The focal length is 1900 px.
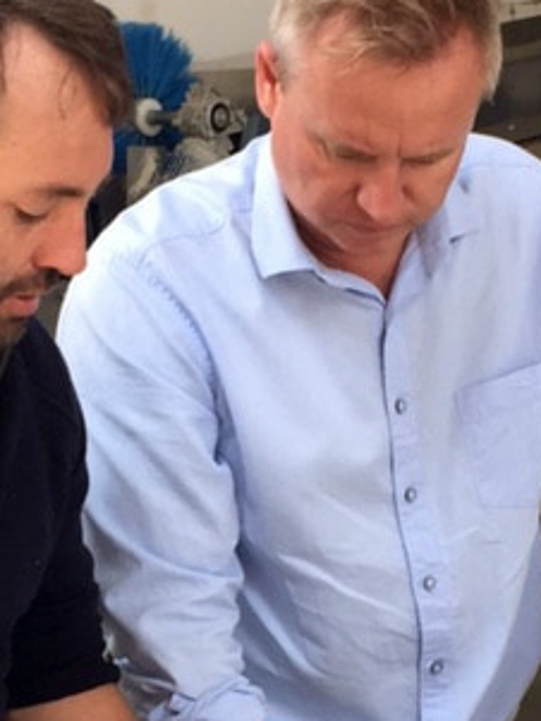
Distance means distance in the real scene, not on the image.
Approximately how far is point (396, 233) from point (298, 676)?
35 cm

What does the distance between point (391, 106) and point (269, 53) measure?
0.12m

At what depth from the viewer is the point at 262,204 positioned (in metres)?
1.46

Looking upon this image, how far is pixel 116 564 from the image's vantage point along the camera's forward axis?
1.38 meters

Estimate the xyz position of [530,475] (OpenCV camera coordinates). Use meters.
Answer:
(0.21, 0.09, 1.54)

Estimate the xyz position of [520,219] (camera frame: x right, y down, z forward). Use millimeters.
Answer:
(204, -115, 1565)

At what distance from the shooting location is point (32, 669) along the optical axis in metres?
1.27

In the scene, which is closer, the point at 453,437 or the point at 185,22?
the point at 453,437

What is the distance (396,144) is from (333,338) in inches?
7.3

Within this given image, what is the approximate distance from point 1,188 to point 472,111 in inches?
18.6

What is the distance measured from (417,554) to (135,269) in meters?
0.31

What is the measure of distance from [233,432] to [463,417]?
0.66 feet

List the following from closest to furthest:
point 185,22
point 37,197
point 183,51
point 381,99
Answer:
point 37,197, point 381,99, point 183,51, point 185,22

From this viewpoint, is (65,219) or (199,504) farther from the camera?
(199,504)

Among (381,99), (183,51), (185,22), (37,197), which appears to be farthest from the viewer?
(185,22)

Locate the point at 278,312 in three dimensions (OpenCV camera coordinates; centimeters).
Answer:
(1, -4, 145)

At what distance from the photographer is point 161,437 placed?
4.49 feet

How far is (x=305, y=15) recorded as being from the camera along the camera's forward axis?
1350mm

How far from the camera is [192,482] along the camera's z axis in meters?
1.37

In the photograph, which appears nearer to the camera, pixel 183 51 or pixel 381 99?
pixel 381 99

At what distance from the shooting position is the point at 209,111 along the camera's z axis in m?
2.70

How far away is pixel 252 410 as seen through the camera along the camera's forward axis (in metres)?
1.42

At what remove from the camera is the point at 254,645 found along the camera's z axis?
1.48 metres
